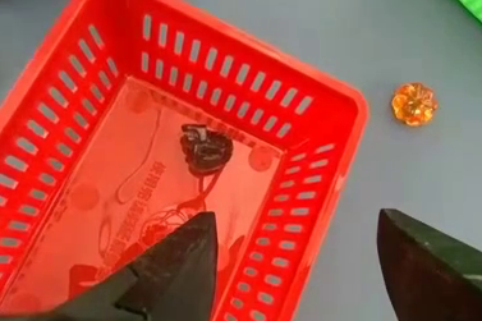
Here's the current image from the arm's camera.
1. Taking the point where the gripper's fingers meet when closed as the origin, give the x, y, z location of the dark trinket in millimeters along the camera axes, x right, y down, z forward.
-34, -26, 80
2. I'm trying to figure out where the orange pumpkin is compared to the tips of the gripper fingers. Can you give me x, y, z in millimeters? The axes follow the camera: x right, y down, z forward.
74, -51, 113
